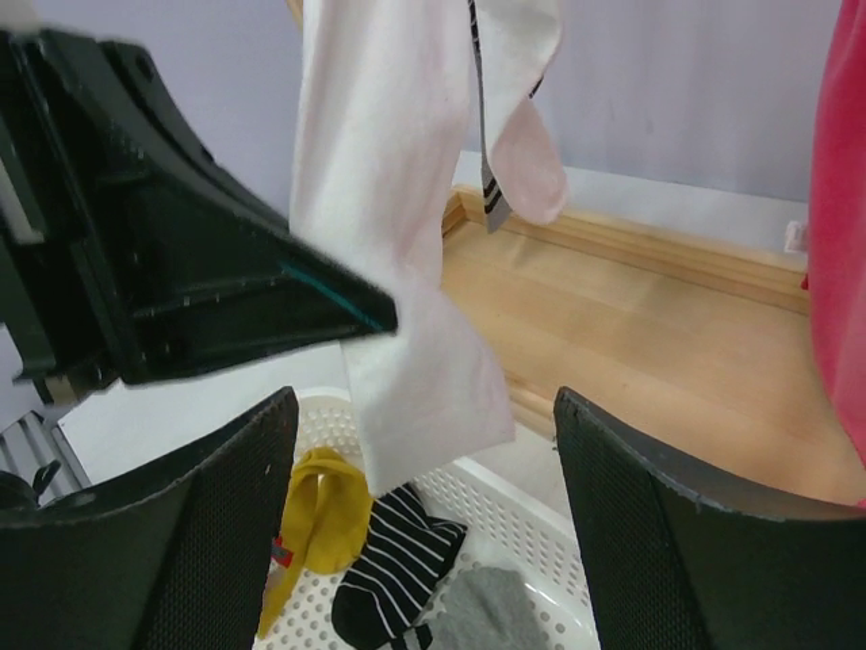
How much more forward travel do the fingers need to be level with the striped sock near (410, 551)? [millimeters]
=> 45
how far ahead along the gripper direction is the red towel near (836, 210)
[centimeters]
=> 19.3
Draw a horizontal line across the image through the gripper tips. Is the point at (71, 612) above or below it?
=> below
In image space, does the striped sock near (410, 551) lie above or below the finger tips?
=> below
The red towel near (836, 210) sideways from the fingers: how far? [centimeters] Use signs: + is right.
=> 26.5
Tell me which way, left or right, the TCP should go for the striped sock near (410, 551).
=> left
